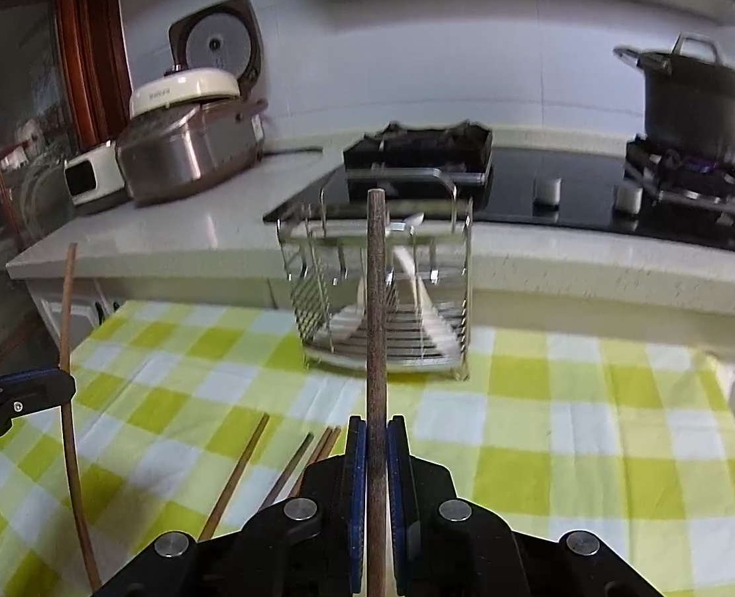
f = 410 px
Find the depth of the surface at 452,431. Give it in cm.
Approximately 31.0 centimetres.

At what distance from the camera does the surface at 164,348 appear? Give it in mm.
Roughly 466 millimetres.

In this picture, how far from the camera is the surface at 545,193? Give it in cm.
41.9 centimetres from the camera.

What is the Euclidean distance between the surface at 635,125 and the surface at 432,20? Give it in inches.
I'd say 19.8 inches.

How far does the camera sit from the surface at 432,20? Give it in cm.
The depth is 74.0 centimetres.

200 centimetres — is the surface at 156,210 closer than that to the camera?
Yep

